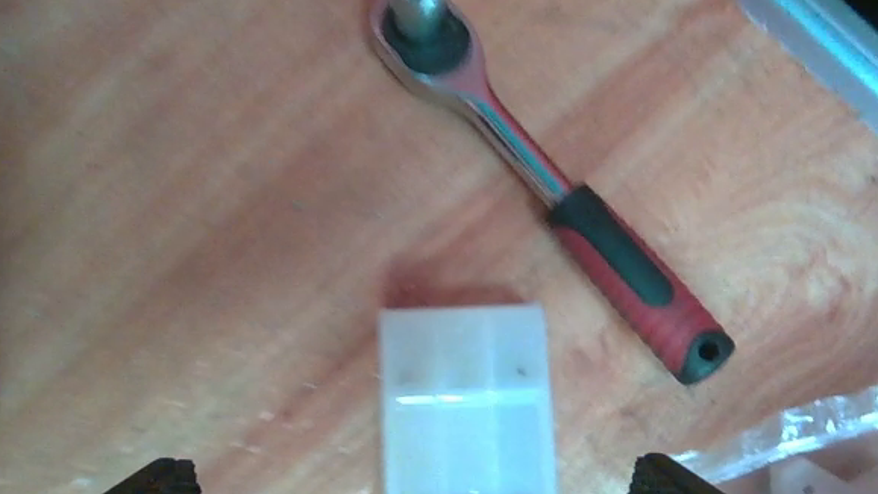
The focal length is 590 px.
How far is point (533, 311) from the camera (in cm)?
16.9
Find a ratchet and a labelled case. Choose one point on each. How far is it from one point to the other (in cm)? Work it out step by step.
Ratchet: at (536, 179), depth: about 18.3 cm
Labelled case: at (467, 482), depth: about 16.3 cm
Gap across the image: about 9.0 cm
Depth gap = 18.3 - 16.3 = 2.0 cm
Straight-line distance = sqrt(gap across the image^2 + depth gap^2) = sqrt(9.0^2 + 2.0^2) = 9.2 cm
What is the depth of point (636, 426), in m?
0.183
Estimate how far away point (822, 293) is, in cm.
18.9
